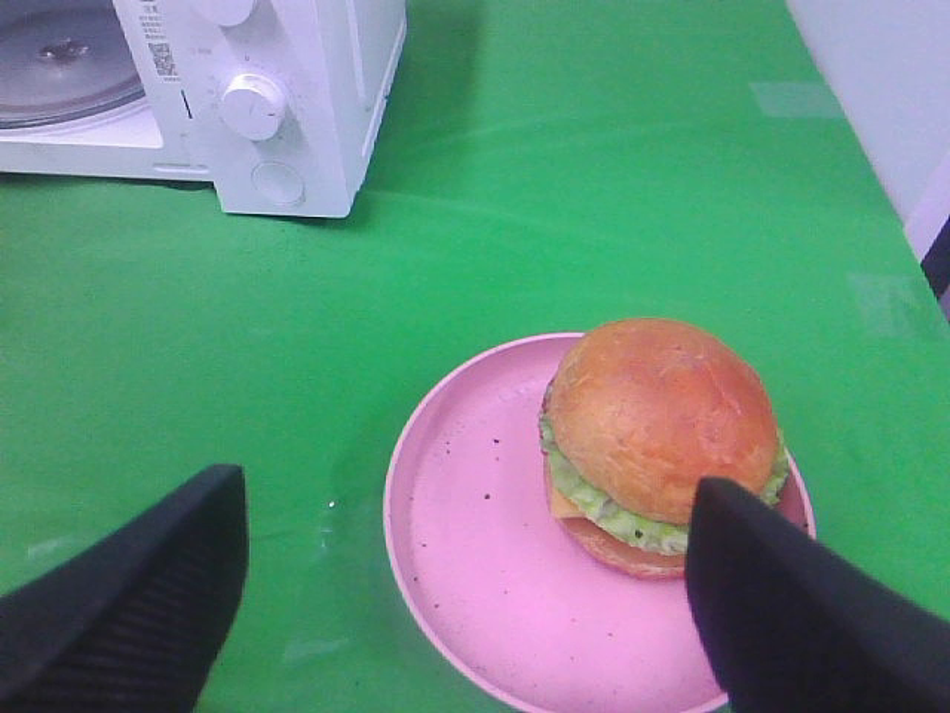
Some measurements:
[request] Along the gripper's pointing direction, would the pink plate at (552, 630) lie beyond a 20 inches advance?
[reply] nope
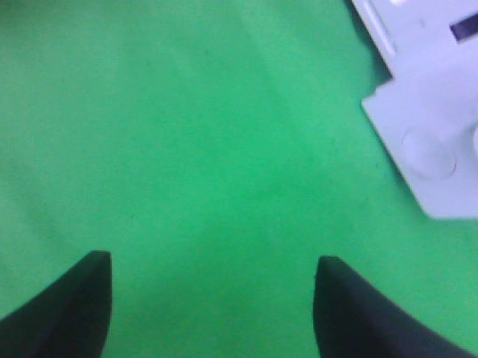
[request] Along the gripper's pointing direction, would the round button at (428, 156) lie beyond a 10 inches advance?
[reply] nope
